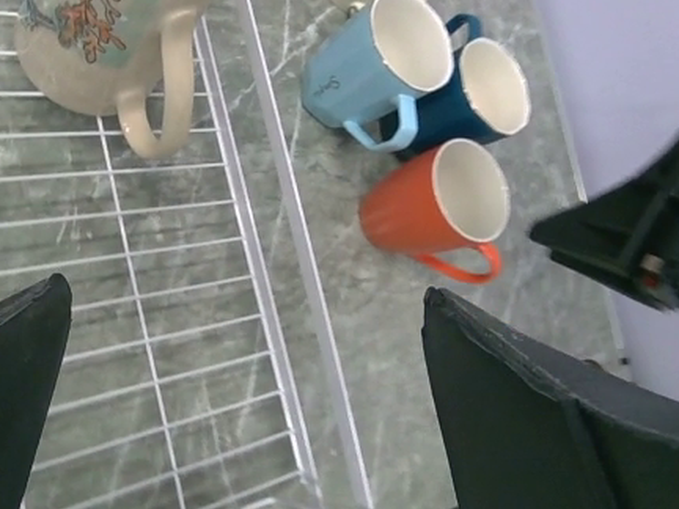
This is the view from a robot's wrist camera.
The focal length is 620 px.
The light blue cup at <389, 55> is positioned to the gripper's right.
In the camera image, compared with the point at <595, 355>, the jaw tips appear higher.
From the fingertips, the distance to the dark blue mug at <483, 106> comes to 413 mm.
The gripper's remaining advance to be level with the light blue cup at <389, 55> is 327 mm.
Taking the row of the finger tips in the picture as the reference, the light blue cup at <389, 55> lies above it.
